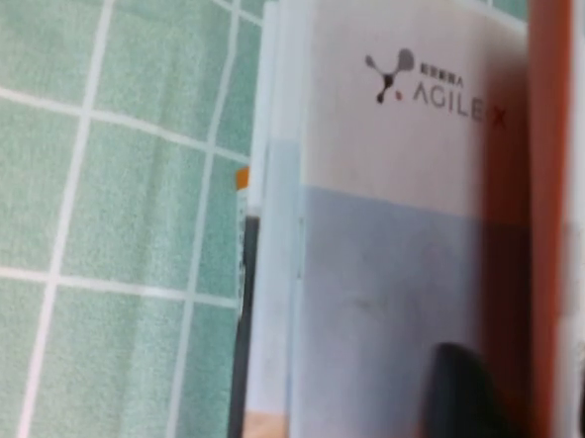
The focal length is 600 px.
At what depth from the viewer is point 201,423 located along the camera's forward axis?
0.487 ft

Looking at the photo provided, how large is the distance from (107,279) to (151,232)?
0.02 metres

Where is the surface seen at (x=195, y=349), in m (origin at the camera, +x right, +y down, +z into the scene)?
(-0.024, 0.033, 0.149)

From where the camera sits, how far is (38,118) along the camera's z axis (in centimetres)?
14.2

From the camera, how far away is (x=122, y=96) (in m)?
0.15

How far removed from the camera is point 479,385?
0.312 feet

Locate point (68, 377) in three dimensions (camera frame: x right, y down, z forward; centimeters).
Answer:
(-5.1, 3.6, 13.8)

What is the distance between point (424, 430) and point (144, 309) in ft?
0.23

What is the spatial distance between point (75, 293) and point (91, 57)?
0.191 feet

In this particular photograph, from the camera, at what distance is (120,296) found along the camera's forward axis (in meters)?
0.14

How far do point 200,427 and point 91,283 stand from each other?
0.04 meters

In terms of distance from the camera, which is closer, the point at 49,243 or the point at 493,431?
the point at 493,431

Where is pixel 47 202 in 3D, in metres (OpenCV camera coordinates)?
(-0.057, -0.004, 0.140)

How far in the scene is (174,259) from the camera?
0.15 metres

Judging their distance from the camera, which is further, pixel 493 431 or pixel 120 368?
pixel 120 368

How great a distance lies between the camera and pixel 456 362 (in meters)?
0.10

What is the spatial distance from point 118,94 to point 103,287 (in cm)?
4.8

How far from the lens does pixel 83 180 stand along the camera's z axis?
0.474 feet

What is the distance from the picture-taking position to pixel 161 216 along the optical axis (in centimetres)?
15.1

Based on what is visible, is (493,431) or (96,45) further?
(96,45)
